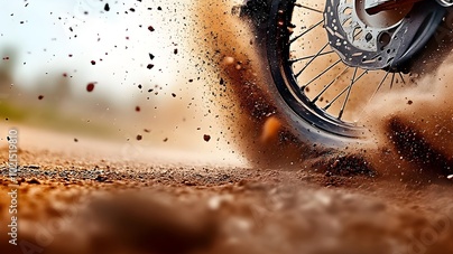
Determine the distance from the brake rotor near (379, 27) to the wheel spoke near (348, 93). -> In the real scene, the brake rotor near (379, 27) and the wheel spoke near (348, 93) are separated by 0.5 ft, point to point.
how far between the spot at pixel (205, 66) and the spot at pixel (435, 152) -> The spot at pixel (205, 66) and the spot at pixel (435, 152) are 1.6 ft apart.
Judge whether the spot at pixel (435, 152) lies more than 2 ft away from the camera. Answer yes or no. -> yes
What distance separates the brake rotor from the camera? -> The camera's distance to the brake rotor comes out to 4.2 ft.
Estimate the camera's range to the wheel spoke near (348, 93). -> Along the camera's viewing axis, the wheel spoke near (348, 93) is 4.4 ft out.
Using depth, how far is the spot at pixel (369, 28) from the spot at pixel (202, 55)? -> As the crow flies, the spot at pixel (369, 28) to the spot at pixel (202, 55) is 1.1 ft.
